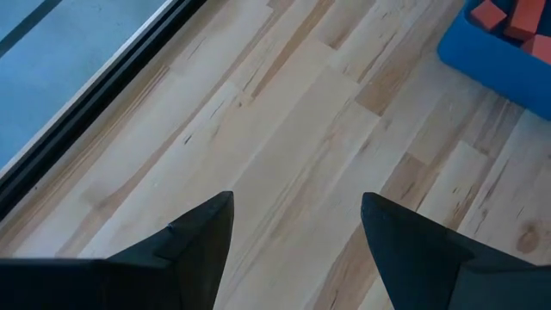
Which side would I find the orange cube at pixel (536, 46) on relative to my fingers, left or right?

Going by the photo, right.

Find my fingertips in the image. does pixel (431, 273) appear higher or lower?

Pixel (431, 273) is lower in the image.

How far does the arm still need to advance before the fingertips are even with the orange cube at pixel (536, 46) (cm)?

24.2 centimetres from the fingertips.

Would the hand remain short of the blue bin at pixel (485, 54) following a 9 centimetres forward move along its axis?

yes

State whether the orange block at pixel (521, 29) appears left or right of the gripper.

Hmm, right.

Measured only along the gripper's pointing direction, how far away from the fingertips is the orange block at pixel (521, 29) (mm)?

I'd say 266 millimetres.

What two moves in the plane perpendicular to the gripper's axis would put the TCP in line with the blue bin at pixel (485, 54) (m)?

Move 0.213 metres right and 0.058 metres up.

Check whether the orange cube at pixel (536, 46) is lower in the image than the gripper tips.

No.

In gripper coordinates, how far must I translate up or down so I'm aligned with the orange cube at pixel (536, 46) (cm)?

It's 6.6 centimetres up in the gripper's frame.

